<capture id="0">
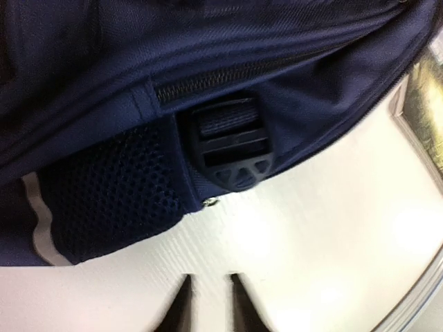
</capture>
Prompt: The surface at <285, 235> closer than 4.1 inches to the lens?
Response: no

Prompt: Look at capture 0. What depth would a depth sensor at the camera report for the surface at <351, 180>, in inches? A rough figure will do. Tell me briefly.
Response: I'd say 7 inches.

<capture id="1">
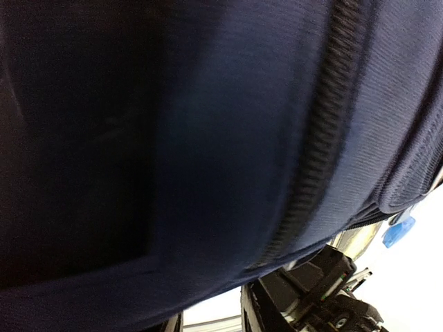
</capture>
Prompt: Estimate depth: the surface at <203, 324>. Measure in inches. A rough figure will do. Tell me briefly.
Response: Roughly 13 inches.

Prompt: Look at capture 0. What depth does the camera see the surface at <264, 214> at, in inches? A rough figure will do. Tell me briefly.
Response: Maybe 6 inches.

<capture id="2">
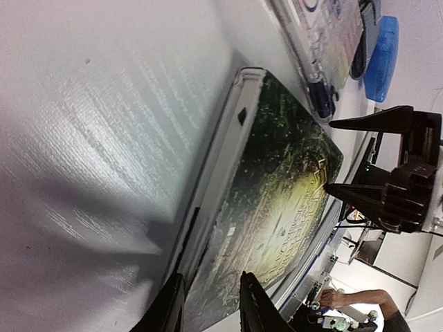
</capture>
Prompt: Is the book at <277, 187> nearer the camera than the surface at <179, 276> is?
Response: no

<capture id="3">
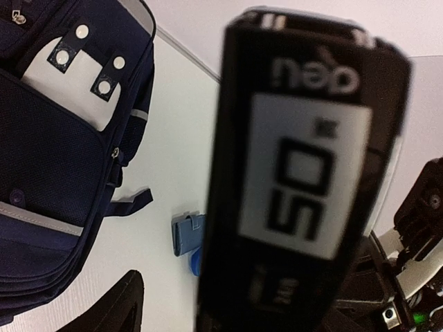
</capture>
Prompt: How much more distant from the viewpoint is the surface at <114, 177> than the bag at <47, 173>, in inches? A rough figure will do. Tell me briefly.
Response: By about 5 inches.

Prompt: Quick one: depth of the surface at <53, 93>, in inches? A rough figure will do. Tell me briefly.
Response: The camera is 7 inches from the surface at <53, 93>.

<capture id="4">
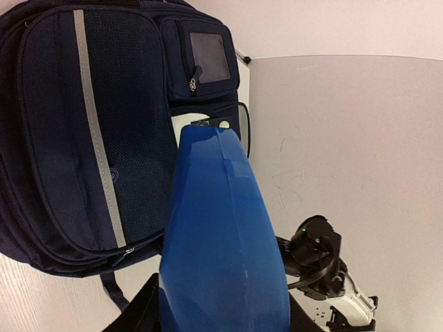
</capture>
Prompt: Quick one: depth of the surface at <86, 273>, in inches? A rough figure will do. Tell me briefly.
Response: Depth: 8 inches.

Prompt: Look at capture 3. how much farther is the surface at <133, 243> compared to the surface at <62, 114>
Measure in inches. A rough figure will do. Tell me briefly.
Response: Approximately 7 inches.

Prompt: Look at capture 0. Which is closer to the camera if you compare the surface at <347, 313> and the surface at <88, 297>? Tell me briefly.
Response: The surface at <88, 297> is the nearer one.

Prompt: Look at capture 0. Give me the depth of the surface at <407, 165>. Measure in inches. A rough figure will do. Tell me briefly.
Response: It's roughly 8 inches from the lens.

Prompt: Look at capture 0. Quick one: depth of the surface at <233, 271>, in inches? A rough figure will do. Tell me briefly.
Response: 6 inches from the camera.

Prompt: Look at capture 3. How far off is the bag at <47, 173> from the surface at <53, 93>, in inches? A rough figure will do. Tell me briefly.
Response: Close to 3 inches.

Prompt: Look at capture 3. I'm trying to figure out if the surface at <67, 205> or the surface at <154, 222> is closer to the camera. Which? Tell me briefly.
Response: It's the surface at <67, 205>.

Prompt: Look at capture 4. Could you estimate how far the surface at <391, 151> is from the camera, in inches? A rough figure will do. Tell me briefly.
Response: That's 23 inches.

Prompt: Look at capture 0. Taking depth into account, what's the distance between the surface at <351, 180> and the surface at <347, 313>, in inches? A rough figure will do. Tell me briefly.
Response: Close to 6 inches.

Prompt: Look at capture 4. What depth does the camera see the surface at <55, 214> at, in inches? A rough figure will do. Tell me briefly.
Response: That's 6 inches.

